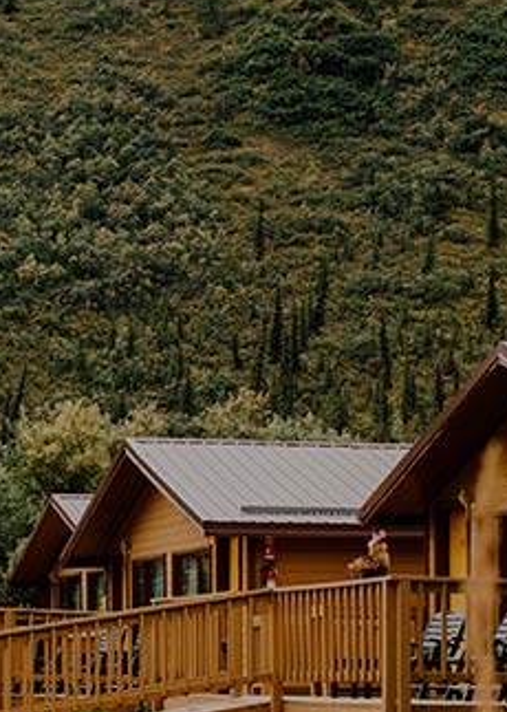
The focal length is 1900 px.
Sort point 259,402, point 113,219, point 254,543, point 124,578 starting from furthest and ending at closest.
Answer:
point 113,219
point 259,402
point 124,578
point 254,543

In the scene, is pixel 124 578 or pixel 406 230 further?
pixel 406 230

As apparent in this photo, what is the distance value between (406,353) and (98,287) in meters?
14.0

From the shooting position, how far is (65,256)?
71488mm

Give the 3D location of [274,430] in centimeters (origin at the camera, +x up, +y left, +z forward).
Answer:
(-169, -47, 4293)

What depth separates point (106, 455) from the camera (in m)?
44.9

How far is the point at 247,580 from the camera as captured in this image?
2605cm

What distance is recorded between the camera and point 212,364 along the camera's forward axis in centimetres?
6233

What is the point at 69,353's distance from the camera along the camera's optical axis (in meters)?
63.3

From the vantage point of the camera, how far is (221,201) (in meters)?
78.4

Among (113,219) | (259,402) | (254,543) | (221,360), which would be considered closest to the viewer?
(254,543)

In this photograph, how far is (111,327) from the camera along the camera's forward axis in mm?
66090

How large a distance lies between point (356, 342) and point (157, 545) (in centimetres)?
3161

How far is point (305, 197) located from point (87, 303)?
13.8 m

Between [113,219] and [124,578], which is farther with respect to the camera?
[113,219]

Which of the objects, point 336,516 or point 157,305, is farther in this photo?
point 157,305

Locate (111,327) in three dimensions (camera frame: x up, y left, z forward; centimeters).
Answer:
(97, 491, 6609)

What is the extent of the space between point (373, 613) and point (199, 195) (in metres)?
62.5

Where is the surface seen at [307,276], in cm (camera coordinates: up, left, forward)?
(288, -198, 6983)

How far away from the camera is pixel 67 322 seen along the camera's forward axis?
66.8 metres

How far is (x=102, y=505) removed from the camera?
104 feet

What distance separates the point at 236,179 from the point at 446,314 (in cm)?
1935

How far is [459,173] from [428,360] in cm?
2020
